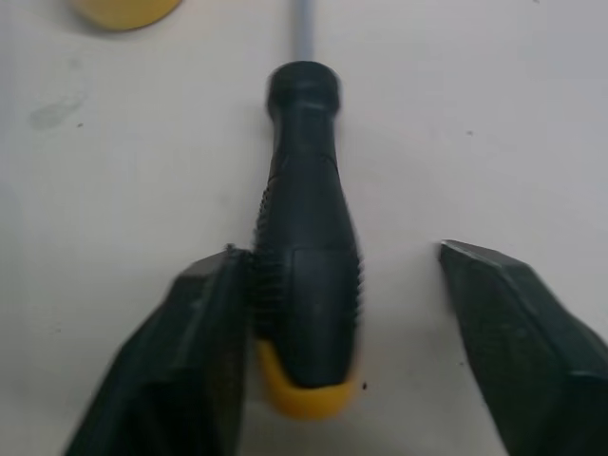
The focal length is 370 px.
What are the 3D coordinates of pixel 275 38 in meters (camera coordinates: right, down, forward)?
(-0.010, -0.063, 0.123)

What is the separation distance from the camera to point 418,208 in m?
0.105

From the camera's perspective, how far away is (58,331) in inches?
3.95

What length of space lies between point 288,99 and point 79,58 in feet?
0.276

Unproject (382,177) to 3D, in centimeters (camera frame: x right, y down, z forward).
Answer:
(2.2, -1.5, 10.6)

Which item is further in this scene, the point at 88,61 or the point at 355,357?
the point at 88,61

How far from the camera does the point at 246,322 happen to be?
0.284 feet

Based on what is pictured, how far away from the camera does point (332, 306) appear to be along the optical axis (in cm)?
8.1

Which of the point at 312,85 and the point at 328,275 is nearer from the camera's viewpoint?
the point at 328,275

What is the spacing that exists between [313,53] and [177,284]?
0.086 m

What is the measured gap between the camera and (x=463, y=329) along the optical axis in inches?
3.40

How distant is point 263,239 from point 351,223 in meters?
0.023

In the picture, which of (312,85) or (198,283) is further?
(312,85)

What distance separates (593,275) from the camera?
9.9cm

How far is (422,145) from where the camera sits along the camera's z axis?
0.111m

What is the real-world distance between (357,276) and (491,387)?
0.035 metres

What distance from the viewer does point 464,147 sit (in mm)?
112

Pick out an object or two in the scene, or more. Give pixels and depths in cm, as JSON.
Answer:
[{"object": "loose black screwdriver", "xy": [309, 275], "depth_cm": 8.1}]
